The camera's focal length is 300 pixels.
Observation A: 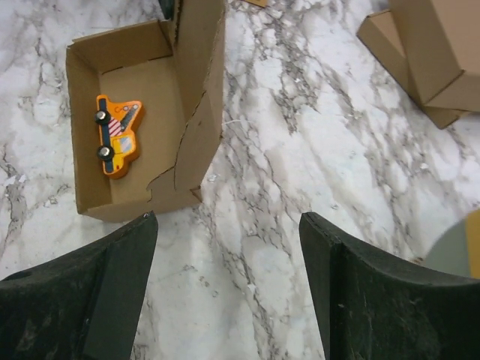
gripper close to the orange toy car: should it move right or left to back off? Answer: Right
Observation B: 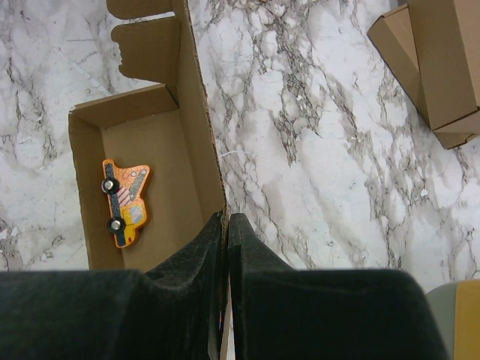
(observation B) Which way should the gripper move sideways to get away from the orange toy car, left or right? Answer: Right
